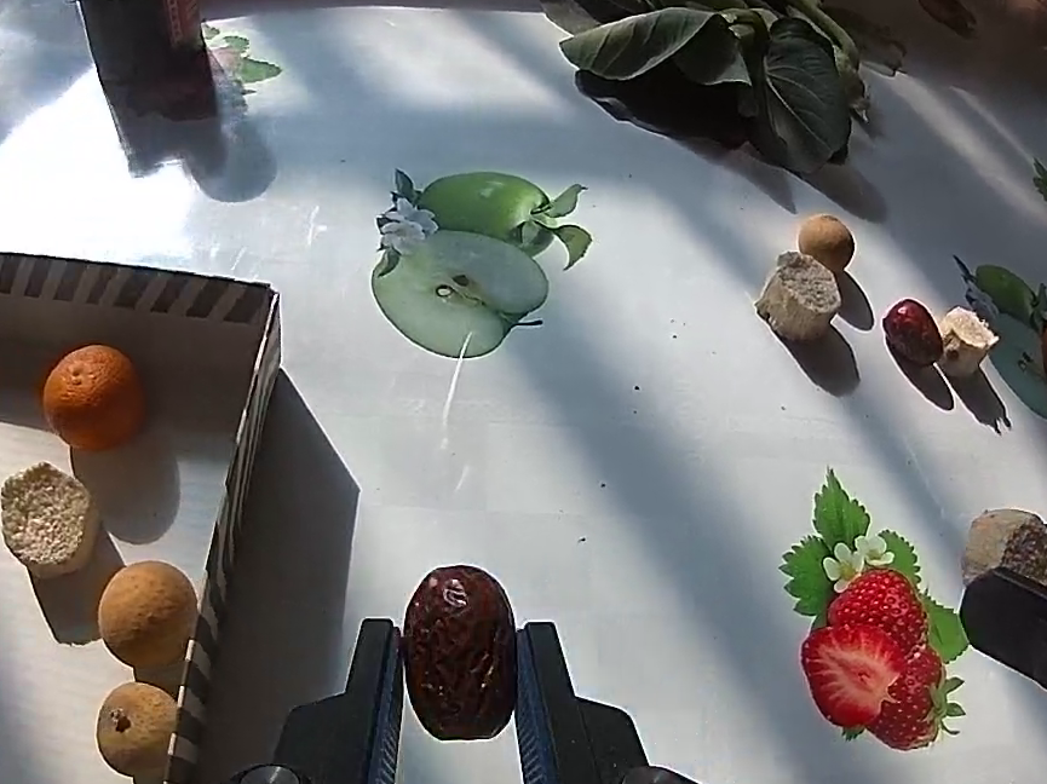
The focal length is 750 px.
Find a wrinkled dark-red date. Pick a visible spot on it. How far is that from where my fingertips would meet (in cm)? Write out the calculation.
Where the fingertips would meet: pixel (452, 664), depth ≈ 13.1 cm
Wrinkled dark-red date: pixel (460, 651), depth ≈ 11.4 cm
Ahead = object depth − fingertip depth = 11.4 − 13.1 = -1.7 cm
Right of the fingertips ≈ 0.1 cm
Down from the fingertips ≈ -0.7 cm
Distance = √(ahead² + right² + down²) = √((-1.7)² + 0.1² + (-0.7)²) = 1.8 cm
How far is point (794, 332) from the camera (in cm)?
25.0
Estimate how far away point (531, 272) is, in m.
0.259
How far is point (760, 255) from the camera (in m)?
0.274
